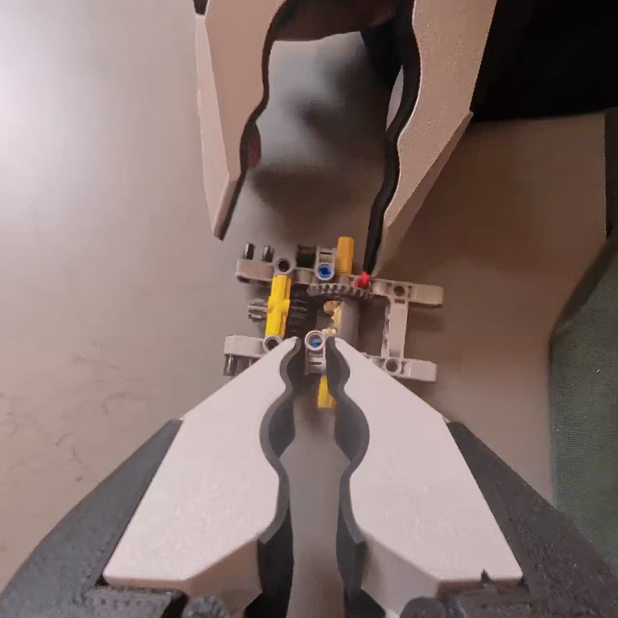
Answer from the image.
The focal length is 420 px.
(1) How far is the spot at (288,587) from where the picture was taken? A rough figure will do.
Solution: 6 inches.
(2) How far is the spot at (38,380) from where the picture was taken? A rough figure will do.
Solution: 6 inches.
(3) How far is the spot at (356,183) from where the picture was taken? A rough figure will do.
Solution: 9 inches.
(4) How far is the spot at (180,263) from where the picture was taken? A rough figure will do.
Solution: 7 inches.
